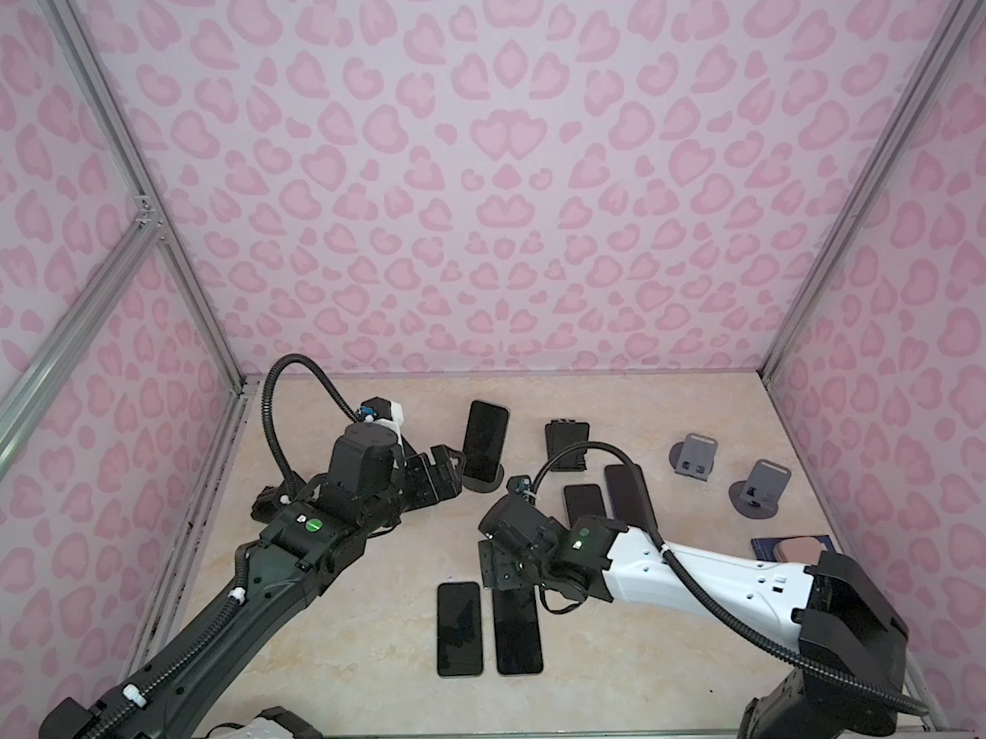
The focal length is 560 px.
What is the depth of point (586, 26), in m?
0.782
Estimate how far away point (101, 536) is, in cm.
83.9
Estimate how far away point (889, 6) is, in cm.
75.9
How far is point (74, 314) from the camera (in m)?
0.758
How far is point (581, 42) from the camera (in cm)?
79.7
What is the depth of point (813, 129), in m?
0.880
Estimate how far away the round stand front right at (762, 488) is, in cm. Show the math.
Opposite edges: (740, 511), (784, 466)
Physical span ≈ 10.8 cm
Span in the image = √((784 − 740)² + (511 − 466)²) = 63 px
Distance = focal length × physical span ÷ span in the image = 560 × 10.8 ÷ 63 = 96.0 cm
